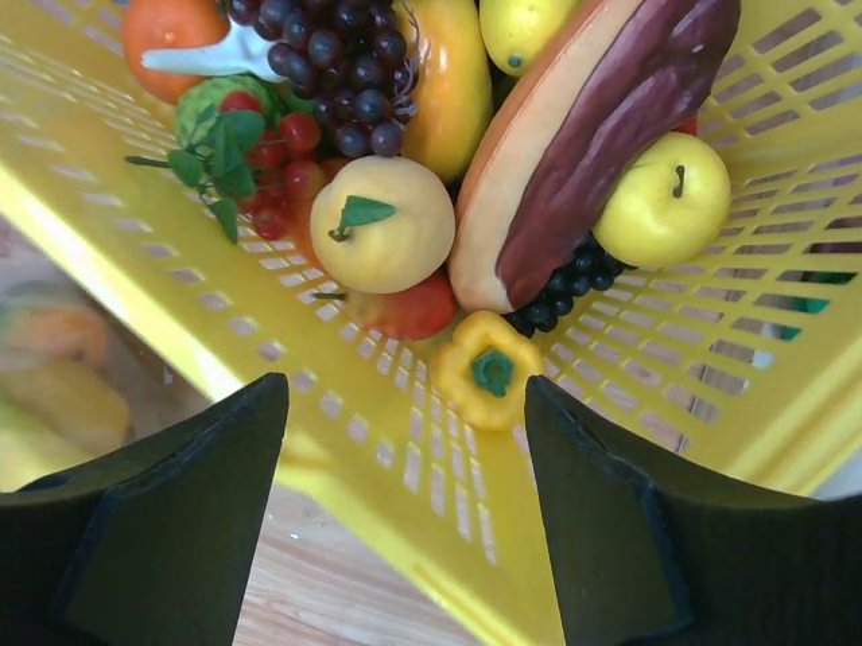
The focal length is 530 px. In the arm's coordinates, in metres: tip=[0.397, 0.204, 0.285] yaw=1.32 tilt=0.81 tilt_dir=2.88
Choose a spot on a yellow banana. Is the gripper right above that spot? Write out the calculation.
Yellow banana: pixel (441, 30)
Spot straight below the gripper: (415, 332)
Offset right in the image ≈ 0.015 m
Offset up in the image ≈ 0.173 m
Image right, in the arm's axes = (cos(yaw), sin(yaw)) = (cos(1.32), sin(1.32)) = (0.248, 0.969)
Image up, in the arm's axes = (-sin(yaw), cos(yaw)) = (-0.969, 0.248)
Move = offset right · image right + offset up · image up = 0.015 · (0.248, 0.969) + 0.173 · (-0.969, 0.248) = (-0.164, 0.057) m
Goal = tip + move = (0.397, 0.204) + (-0.164, 0.057) = (0.233, 0.261) m
Distance to move = √((-0.164)² + 0.057²) = 0.174 m
Lined up (within 0.02 m)? 0.174 ≥ 0.02, so no
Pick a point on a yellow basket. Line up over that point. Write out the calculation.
Yellow basket: pixel (683, 353)
Spot straight below the gripper: (415, 332)
Offset right in the image ≈ 0.136 m
Offset up in the image ≈ -0.002 m
Image right, in the arm's axes = (cos(yaw), sin(yaw)) = (cos(1.32), sin(1.32)) = (0.248, 0.969)
Image up, in the arm's axes = (-sin(yaw), cos(yaw)) = (-0.969, 0.248)
Move = offset right · image right + offset up · image up = 0.136 · (0.248, 0.969) + (-0.002) · (-0.969, 0.248) = (0.036, 0.131) m
Goal = tip + move = (0.397, 0.204) + (0.036, 0.131) = (0.433, 0.335) m
Distance to move = √(0.036² + 0.131²) = 0.136 m
Already lined up (within 0.02 m)? 0.136 ≥ 0.02, so no
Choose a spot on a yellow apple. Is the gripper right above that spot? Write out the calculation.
Yellow apple: pixel (668, 205)
Spot straight below the gripper: (415, 332)
Offset right in the image ≈ 0.144 m
Offset up in the image ≈ 0.077 m
Image right, in the arm's axes = (cos(yaw), sin(yaw)) = (cos(1.32), sin(1.32)) = (0.248, 0.969)
Image up, in the arm's axes = (-sin(yaw), cos(yaw)) = (-0.969, 0.248)
Move = offset right · image right + offset up · image up = 0.144 · (0.248, 0.969) + 0.077 · (-0.969, 0.248) = (-0.039, 0.159) m
Goal = tip + move = (0.397, 0.204) + (-0.039, 0.159) = (0.358, 0.363) m
Distance to move = √((-0.039)² + 0.159²) = 0.164 m
Lined up (within 0.02 m)? 0.164 ≥ 0.02, so no
